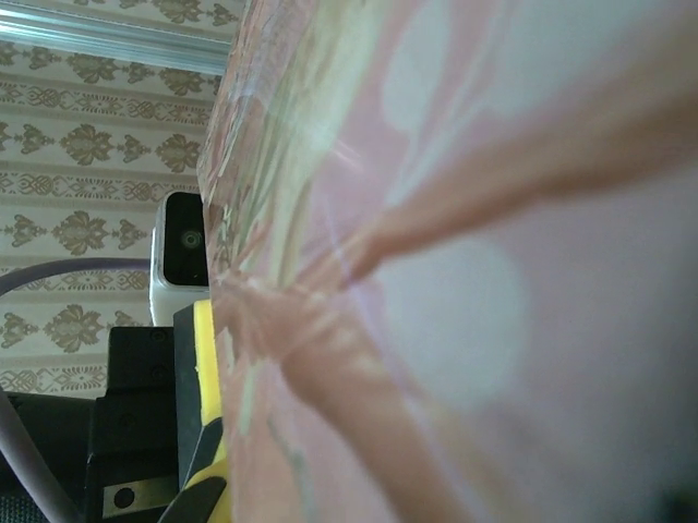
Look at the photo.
The distance between the camera and the spot at x=161, y=86 comes out to 715 mm.
Given the spot at x=127, y=375 and the spot at x=190, y=125, the farther one from the lens is the spot at x=190, y=125.
The estimated depth of the spot at x=101, y=147 from the camera is 665 mm.
The real-world distance between the spot at x=67, y=158 and the spot at x=190, y=125 is approximately 192 mm.
The real-world distance between the spot at x=130, y=222 and the spot at x=161, y=86 is approximately 244 mm.
Between the spot at x=62, y=384 and the spot at x=101, y=147, the distance is 360 mm.
The scene depth at the spot at x=67, y=158 is 645 mm.
